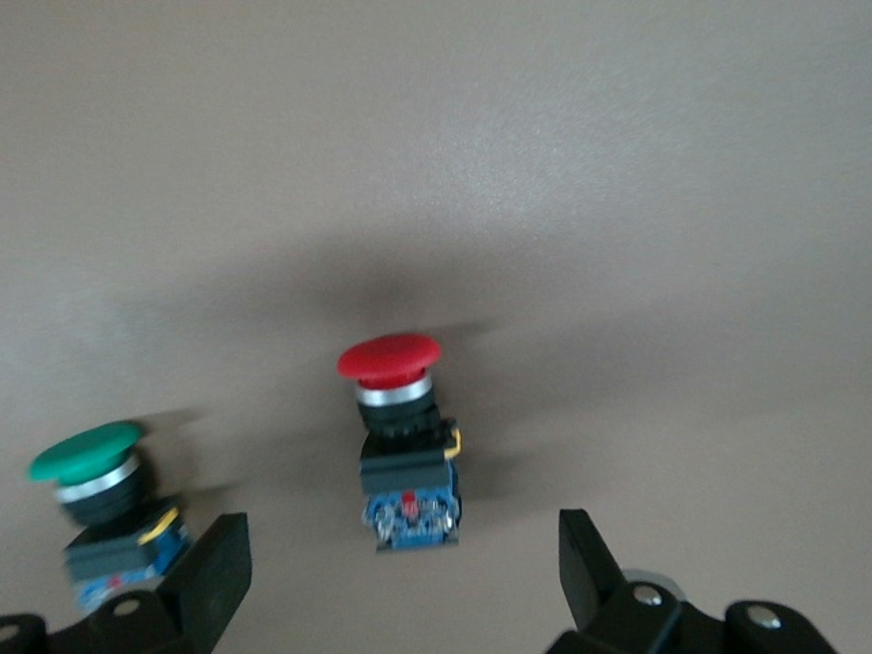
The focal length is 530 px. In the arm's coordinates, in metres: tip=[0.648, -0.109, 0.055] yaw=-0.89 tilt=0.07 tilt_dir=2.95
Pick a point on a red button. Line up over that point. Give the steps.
Red button: pixel (398, 450)
Spot straight below the gripper: (412, 482)
Gap right in the picture ~ -0.005 m
Gap up in the picture ~ 0.011 m
Picture right, in the arm's axes = (cos(yaw), sin(yaw)) = (cos(-0.89), sin(-0.89)) = (0.629, -0.777)
Picture up, in the arm's axes = (-sin(yaw), cos(yaw)) = (0.777, 0.629)
Move = gap right * picture right + gap up * picture up = -0.005 * (0.629, -0.777) + 0.011 * (0.777, 0.629) = (0.005, 0.011) m
Goal = tip + move = (0.648, -0.109) + (0.005, 0.011) = (0.653, -0.098) m
Distance to move = sqrt(0.005**2 + 0.011**2) = 0.012 m
Lined up to begin with (within 0.02 m)? 0.012 < 0.02, so yes
